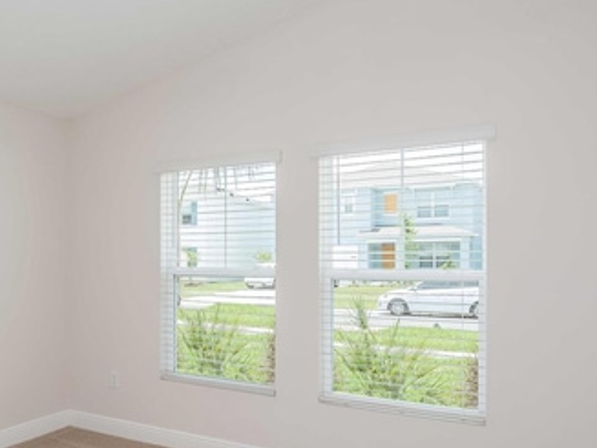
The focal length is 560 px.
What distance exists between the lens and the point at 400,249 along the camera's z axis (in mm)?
3296

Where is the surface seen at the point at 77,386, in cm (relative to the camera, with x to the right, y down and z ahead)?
(-174, 128, 408)

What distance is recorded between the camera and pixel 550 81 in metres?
3.04

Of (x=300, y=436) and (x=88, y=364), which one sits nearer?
(x=300, y=436)

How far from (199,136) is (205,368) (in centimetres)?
160

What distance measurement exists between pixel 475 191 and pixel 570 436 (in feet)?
4.16

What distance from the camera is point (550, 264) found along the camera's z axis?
298 cm

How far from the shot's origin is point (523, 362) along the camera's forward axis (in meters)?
2.99

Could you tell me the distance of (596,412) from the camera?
286 cm

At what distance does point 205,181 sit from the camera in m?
3.84

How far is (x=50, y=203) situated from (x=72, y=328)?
0.99 m

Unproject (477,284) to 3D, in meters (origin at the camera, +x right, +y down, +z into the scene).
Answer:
(0.90, 0.33, 3.15)

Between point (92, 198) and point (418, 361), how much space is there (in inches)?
102

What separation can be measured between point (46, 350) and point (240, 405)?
1.60 m

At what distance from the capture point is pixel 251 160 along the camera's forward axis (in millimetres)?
3611

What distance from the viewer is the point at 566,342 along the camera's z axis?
116 inches

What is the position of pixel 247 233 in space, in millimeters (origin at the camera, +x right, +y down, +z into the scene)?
(-353, 67, 3700)

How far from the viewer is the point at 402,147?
327 centimetres

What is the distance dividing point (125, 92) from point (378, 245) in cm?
213

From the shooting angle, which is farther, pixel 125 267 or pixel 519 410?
pixel 125 267

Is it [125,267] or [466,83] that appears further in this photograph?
[125,267]
